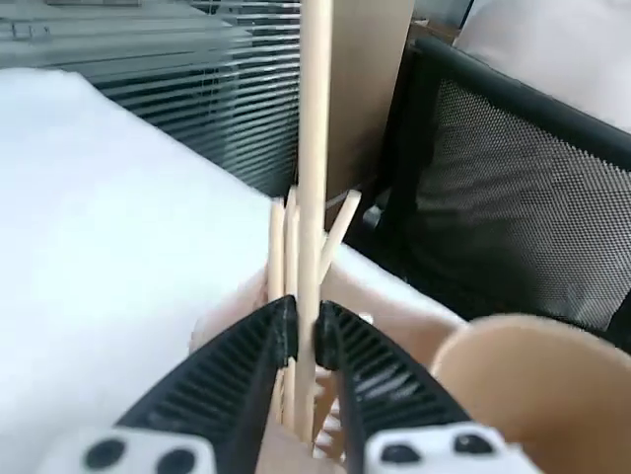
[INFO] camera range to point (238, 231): 43 centimeters
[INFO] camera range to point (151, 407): 9 centimeters
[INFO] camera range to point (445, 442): 8 centimeters
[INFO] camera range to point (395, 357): 11 centimeters
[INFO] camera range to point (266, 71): 104 centimeters
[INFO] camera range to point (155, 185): 45 centimeters
